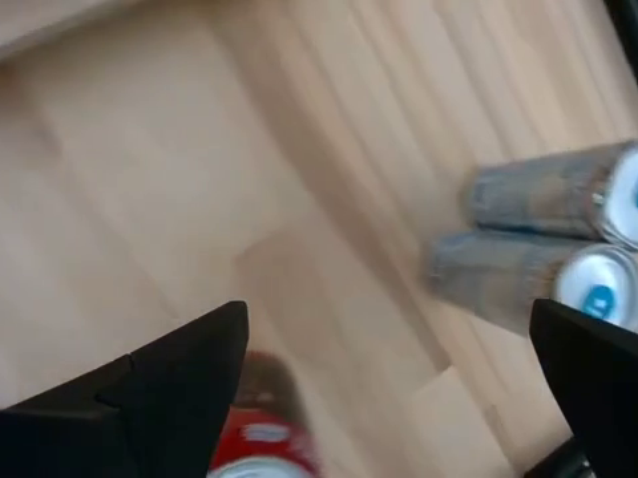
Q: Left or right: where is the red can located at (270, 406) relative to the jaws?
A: left
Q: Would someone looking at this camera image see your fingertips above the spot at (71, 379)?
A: yes
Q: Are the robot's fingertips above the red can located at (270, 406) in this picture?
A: yes
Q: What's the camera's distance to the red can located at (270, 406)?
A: ~0.289m
